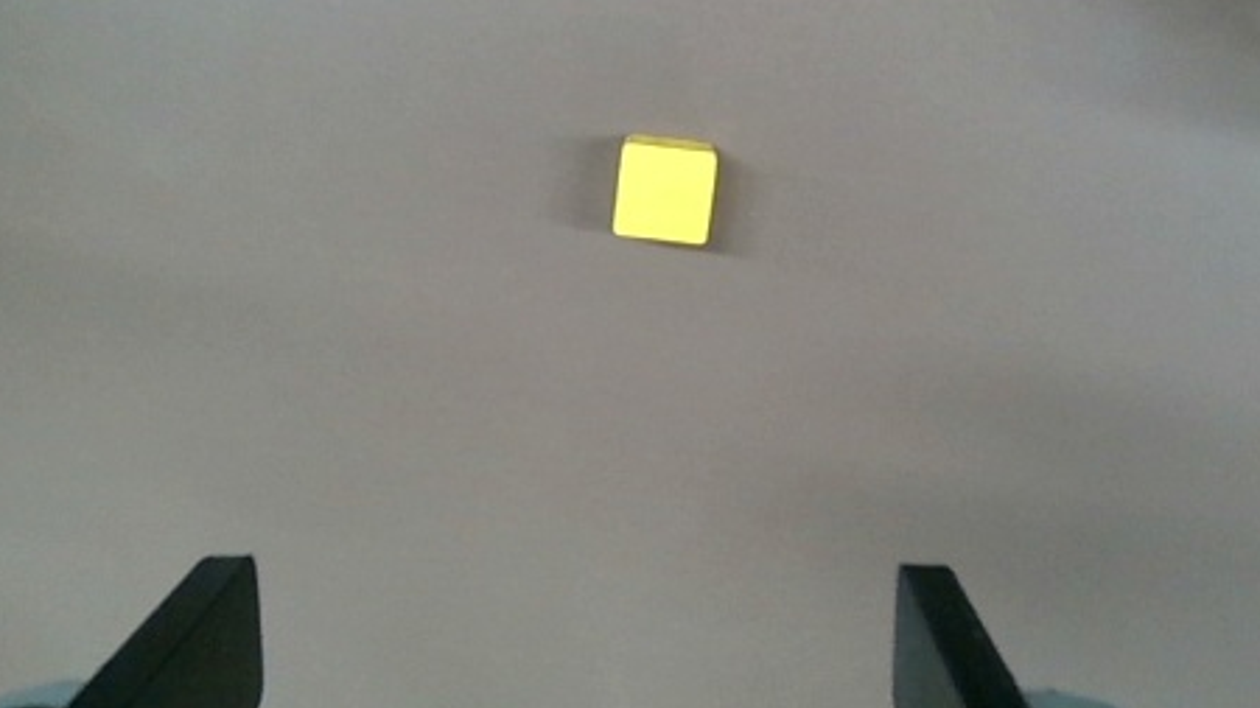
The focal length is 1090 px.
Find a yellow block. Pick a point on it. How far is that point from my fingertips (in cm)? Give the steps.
Where the fingertips would meet: at (588, 591), depth ≈ 16.4 cm
Yellow block: at (662, 194), depth ≈ 57.8 cm
Ahead = object depth - fingertip depth = 57.8 - 16.4 = 41.4 cm
Right of the fingertips ≈ 1.2 cm
Down from the fingertips ≈ -6.1 cm
Distance = sqrt(ahead^2 + right^2 + down^2) = sqrt(41.4^2 + 1.2^2 + (-6.1)^2) = 41.9 cm
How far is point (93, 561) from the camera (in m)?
0.671
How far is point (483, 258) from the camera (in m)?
0.630
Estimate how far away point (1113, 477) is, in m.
0.634
